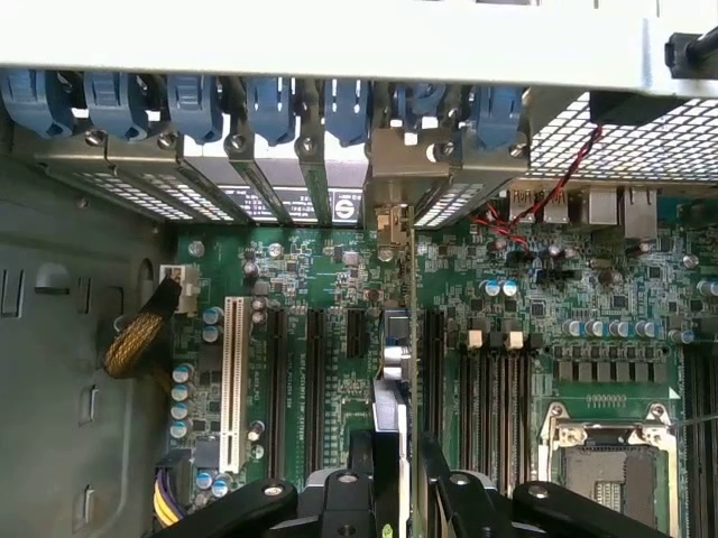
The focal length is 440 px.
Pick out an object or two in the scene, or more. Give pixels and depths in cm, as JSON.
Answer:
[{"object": "motherboard", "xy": [315, 270], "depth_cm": 23.6}, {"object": "gpu", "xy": [389, 416], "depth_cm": 12.8}]

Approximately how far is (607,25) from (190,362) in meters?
0.218

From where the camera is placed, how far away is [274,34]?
0.280 ft

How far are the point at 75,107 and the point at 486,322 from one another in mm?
198

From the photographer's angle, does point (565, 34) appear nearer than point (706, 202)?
Yes

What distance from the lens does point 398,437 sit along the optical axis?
0.398ft

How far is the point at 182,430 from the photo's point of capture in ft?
0.720

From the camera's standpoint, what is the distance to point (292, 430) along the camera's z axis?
228mm

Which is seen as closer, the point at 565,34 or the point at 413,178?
the point at 565,34

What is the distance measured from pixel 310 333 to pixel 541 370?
0.410 ft

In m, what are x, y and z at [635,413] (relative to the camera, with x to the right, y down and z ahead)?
(0.150, 0.075, 0.236)

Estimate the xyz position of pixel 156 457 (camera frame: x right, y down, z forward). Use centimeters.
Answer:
(-10.3, 9.4, 22.3)

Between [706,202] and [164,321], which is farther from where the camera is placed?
[706,202]

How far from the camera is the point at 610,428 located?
0.768 feet

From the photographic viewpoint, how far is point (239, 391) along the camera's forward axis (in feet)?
0.716

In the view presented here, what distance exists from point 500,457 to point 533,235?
0.119 metres

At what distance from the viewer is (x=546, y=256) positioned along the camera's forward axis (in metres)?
0.238

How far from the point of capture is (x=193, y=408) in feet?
0.737
